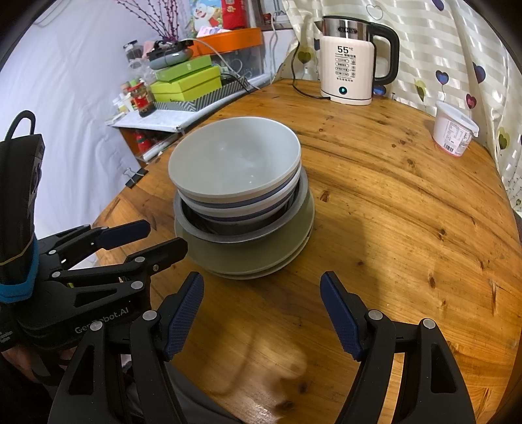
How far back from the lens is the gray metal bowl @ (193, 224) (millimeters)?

164 millimeters

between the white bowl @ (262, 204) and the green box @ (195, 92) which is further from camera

the green box

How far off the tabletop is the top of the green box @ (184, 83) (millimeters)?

101 millimeters

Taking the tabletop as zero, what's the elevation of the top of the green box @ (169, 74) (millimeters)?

145 millimeters

